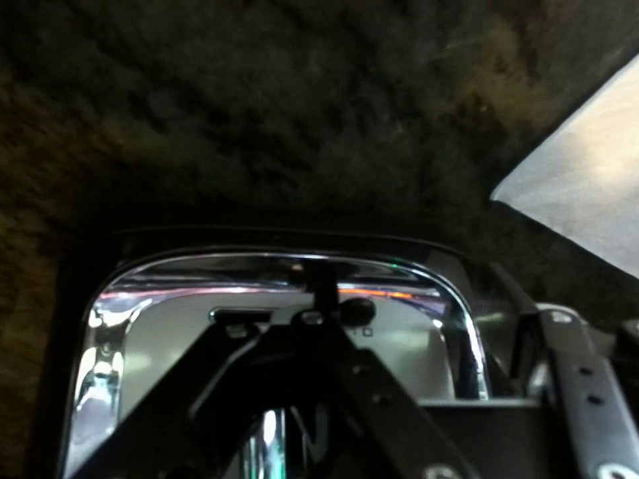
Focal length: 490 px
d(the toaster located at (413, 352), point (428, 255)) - 4.1 centimetres
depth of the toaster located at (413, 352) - 16.6 centimetres
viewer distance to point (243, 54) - 15.5 centimetres
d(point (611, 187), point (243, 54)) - 15.8 centimetres
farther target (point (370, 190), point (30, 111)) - point (370, 190)
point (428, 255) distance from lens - 18.9 centimetres
